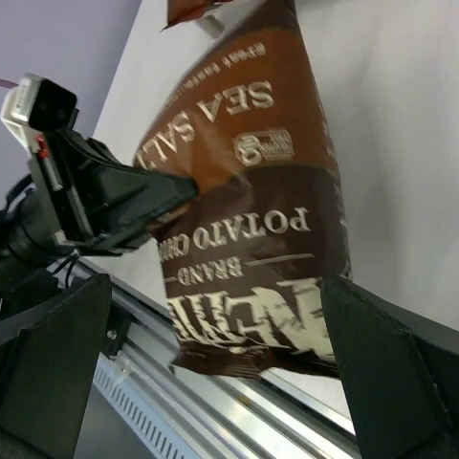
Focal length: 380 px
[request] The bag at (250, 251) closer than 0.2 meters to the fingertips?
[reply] Yes
